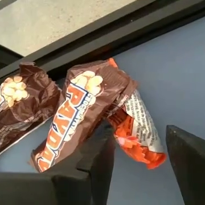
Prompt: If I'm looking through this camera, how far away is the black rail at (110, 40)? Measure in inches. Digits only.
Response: 4.5

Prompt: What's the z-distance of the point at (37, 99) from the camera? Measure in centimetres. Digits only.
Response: 11.3

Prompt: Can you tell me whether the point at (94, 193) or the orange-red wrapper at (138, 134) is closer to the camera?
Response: point at (94, 193)

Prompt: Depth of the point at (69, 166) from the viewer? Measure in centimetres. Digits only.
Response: 6.3

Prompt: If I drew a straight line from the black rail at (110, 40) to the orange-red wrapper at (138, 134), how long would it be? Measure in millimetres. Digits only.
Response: 59

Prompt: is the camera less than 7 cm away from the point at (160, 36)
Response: No.

